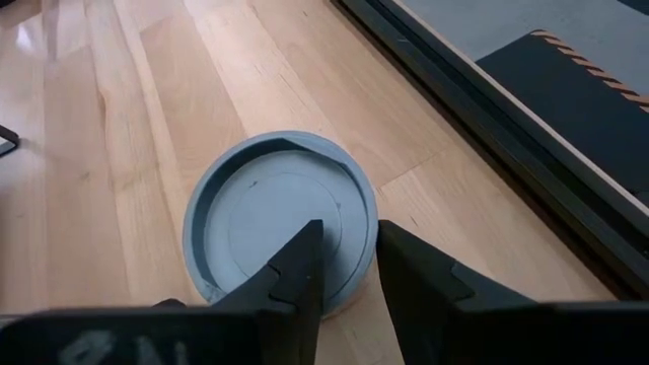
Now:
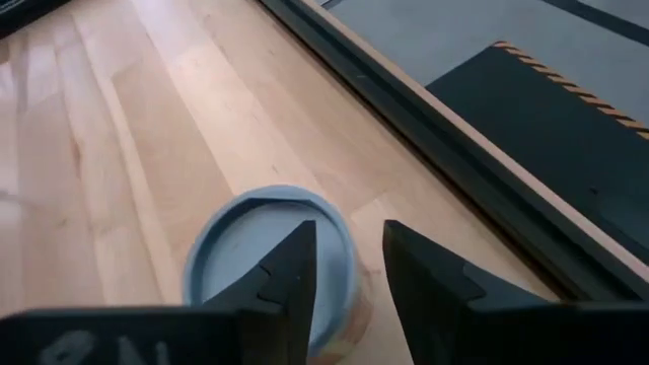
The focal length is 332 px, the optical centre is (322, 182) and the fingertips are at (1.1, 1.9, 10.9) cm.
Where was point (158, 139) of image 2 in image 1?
[183, 97]
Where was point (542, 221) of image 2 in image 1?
[596, 202]
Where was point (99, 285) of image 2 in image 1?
[119, 240]
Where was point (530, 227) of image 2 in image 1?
[582, 208]
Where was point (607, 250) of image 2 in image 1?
out of view
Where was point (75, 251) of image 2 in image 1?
[96, 205]
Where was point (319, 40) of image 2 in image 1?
[360, 1]
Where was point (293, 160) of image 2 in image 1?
[323, 125]
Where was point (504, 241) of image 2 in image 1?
[548, 223]
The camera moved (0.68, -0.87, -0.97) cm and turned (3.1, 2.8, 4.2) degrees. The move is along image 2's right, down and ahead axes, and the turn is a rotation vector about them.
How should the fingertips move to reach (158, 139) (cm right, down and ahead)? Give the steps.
Same point in image 1: (183, 97)
Lens distortion: small
Corrected for the turn = (183, 97) rotated by (-3.1, -2.8, -4.2) degrees = (160, 125)
Disparity in y = 125 − 139 = -14 px
Pixels from centre = 125 − 182 = -57 px
Depth = (focal length × move down − pixels from centre × move ahead) ÷ disparity = (332 × (-0.87) − (-57) × (-0.97)) ÷ (-14) = (-288.84 − 55.29) ÷ (-14) = -344.13 ÷ (-14) = 24.6 cm
Right of the camera = (x − centre x) × depth ÷ focal length = (158 − 322) × 24.6 ÷ 332 = -12.2 cm
Down from the camera = (y − centre y) × depth ÷ focal length = (139 − 182) × 24.6 ÷ 332 = -3.2 cm
From the fingertips = (right, down, depth) − fingertips = (-12.2, -3.2, 24.6) − (1.1, 1.9, 10.9) = (-13.3, -5.1, 13.7) cm
Between the fingers? no
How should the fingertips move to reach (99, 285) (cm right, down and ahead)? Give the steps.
Same point in image 1: (119, 240)
Lens distortion: small
Corrected for the turn = (119, 240) rotated by (-3.1, -2.8, -4.2) degrees = (99, 277)
Disparity in y = 277 − 285 = -8 px, too small to triangulate
Depth ≈ 19.5 cm
Right of the camera = (x − centre x) × depth ÷ focal length = (99 − 322) × 19.5 ÷ 332 = -13.1 cm
Down from the camera = (y − centre y) × depth ÷ focal length = (285 − 182) × 19.5 ÷ 332 = 6.0 cm
From the fingertips = (right, down, depth) − fingertips = (-13.1, 6.0, 19.5) − (1.1, 1.9, 10.9) = (-14.2, 4.1, 8.6) cm
Between the fingers? no
